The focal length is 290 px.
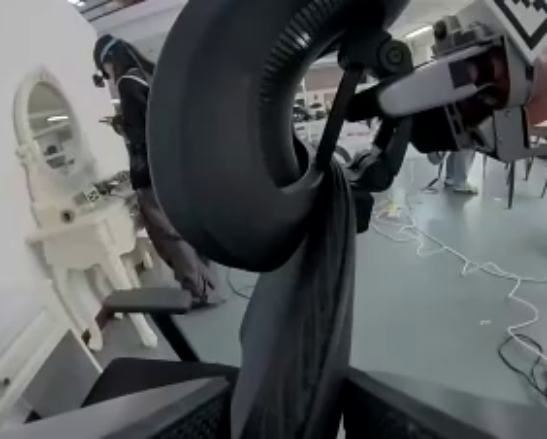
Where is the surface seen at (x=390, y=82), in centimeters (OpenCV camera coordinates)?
(8.4, -10.0, 19.2)

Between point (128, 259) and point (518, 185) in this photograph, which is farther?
point (518, 185)

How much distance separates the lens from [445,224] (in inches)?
83.86

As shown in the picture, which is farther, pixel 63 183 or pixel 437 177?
pixel 437 177

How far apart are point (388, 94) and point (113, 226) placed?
4.786 ft

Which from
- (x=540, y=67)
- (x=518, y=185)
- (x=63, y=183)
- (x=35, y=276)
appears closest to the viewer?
(x=540, y=67)

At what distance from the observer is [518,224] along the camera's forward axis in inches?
74.02

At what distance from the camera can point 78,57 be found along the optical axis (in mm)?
1831

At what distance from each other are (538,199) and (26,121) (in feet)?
12.95

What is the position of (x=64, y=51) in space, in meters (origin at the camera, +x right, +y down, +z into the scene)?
(-1.462, -1.180, 1.667)

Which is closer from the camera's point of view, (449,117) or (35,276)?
(449,117)

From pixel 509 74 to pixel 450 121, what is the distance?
0.07 m

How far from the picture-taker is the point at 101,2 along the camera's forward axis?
3.76 metres

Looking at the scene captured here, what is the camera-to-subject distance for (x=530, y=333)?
1.03 m

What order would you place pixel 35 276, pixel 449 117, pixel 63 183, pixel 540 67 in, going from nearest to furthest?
1. pixel 540 67
2. pixel 449 117
3. pixel 35 276
4. pixel 63 183

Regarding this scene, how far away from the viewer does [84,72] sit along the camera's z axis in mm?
1877

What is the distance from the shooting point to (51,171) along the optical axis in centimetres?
144.1

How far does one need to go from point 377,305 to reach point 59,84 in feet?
7.74

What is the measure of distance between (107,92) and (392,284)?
8.545 ft

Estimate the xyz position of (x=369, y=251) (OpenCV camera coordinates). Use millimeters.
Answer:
(690, 230, 2029)

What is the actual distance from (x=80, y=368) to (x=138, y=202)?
36.66 inches

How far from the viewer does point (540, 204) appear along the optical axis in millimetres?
2074

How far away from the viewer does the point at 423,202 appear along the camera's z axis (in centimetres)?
260.4
